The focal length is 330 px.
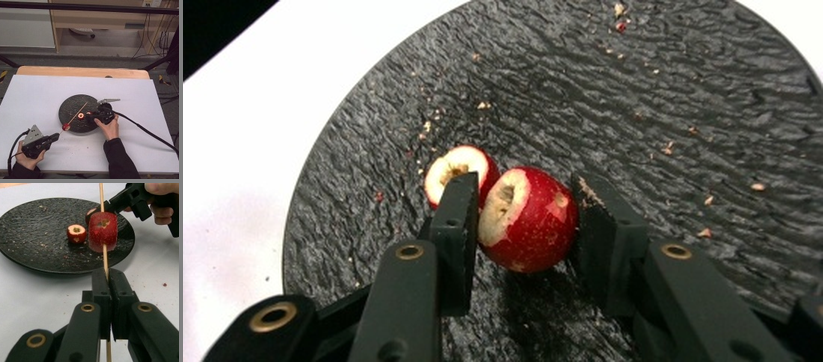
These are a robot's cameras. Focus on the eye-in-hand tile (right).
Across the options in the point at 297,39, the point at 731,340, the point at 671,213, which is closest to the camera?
the point at 731,340

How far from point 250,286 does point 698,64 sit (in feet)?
0.775

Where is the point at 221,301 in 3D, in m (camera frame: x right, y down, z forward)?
(-0.152, 0.065, 0.177)

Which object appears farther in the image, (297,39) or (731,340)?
(297,39)

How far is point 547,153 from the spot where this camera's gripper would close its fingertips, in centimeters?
3.1

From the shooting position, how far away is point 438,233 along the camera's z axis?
2.73 inches

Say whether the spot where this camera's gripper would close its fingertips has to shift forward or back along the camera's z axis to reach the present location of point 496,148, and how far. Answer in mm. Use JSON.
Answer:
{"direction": "forward", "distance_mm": 35}

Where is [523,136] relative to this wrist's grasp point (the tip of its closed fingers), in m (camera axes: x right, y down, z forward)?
(0.000, -0.026, 0.032)

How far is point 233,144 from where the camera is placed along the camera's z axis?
25.9 cm

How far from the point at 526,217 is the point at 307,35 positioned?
334 millimetres

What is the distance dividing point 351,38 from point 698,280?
303mm

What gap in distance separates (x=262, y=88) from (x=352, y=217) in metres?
0.224

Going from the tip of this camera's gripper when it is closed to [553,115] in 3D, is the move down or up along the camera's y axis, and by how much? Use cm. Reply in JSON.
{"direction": "up", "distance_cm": 3.5}

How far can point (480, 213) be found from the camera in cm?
9.4

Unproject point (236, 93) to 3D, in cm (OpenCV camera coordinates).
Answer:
(-25.0, -8.3, 30.7)

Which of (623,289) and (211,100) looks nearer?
(623,289)

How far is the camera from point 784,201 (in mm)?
88

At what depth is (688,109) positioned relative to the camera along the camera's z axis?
0.115 metres

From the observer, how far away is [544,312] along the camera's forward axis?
0.342 ft

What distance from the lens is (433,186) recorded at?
0.127 metres

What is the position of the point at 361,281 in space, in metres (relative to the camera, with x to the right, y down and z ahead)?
(-0.055, 0.040, 0.129)

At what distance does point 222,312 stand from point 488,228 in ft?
0.575

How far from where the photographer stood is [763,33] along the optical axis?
0.111m

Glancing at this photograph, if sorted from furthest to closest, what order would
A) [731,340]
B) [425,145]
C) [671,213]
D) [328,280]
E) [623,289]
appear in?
1. [425,145]
2. [328,280]
3. [671,213]
4. [623,289]
5. [731,340]

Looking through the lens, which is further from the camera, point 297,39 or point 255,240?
point 297,39

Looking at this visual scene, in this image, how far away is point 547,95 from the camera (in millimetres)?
149

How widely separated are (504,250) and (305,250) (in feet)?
0.342
